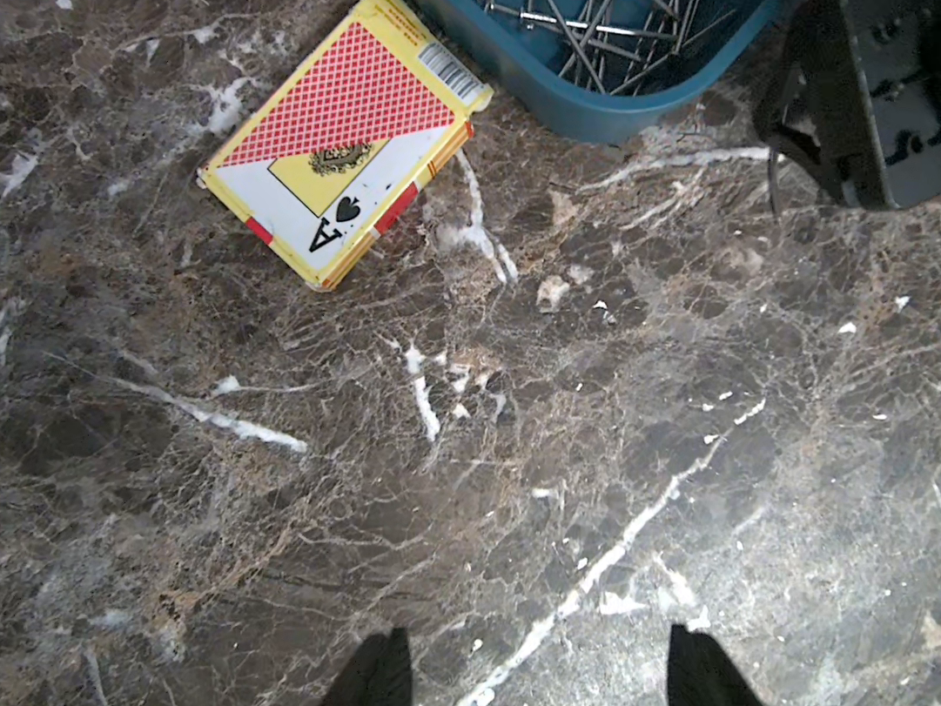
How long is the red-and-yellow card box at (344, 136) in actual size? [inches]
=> About 4.2 inches.
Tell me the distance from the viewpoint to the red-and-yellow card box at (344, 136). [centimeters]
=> About 24.3 centimeters.
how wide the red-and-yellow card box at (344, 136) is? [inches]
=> About 2.7 inches.
